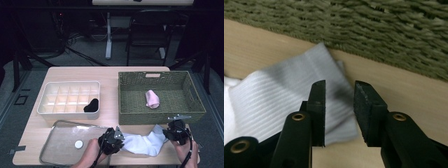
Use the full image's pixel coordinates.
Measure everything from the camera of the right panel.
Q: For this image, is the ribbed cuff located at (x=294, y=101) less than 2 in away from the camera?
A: No
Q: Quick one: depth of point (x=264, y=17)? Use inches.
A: Roughly 5.1 in
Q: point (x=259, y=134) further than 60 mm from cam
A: Yes
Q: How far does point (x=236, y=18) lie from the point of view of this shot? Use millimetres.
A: Roughly 145 mm
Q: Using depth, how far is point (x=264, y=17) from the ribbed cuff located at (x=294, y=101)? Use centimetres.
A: Roughly 7.8 cm
